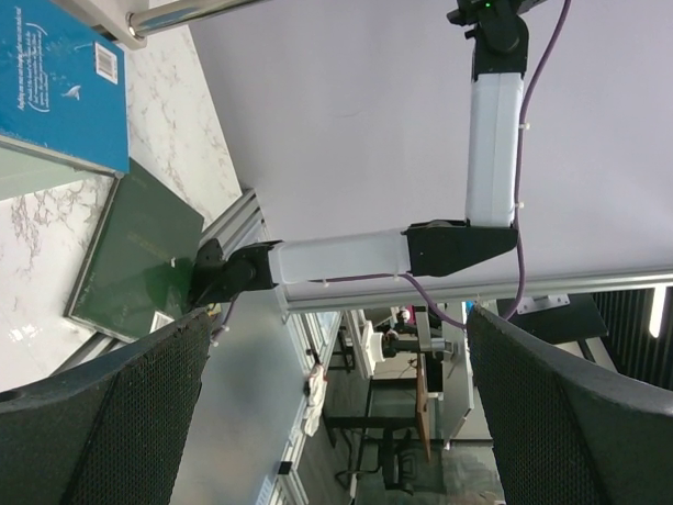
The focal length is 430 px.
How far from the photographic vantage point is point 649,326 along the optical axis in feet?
12.48

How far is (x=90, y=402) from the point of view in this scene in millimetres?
77

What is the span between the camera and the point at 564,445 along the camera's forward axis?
81 millimetres

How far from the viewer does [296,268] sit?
0.58 meters

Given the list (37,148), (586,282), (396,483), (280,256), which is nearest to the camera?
(37,148)

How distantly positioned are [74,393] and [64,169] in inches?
17.83

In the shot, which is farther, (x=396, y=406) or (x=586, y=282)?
(x=396, y=406)

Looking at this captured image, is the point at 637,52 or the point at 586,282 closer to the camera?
the point at 637,52

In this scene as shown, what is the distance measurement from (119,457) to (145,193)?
53.0 cm

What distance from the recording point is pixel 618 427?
0.07 metres

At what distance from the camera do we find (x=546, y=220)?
0.83 meters

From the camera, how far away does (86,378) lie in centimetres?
8.1

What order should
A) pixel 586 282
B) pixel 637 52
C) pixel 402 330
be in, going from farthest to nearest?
1. pixel 402 330
2. pixel 586 282
3. pixel 637 52

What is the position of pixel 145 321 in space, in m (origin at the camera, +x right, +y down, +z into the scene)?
(-0.236, 0.085, 0.529)

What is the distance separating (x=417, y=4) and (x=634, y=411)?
766 mm

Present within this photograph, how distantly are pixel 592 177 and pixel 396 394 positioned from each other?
12.365 ft

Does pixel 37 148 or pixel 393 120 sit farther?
pixel 393 120

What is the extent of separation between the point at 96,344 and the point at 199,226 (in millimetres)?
234

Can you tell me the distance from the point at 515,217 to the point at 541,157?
324 millimetres

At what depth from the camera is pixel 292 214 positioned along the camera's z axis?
0.94 metres

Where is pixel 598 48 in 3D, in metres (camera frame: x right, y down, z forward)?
(0.417, -0.324, 0.671)

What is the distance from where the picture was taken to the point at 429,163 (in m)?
0.82

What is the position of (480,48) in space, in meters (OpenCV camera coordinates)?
(0.162, -0.230, 0.478)
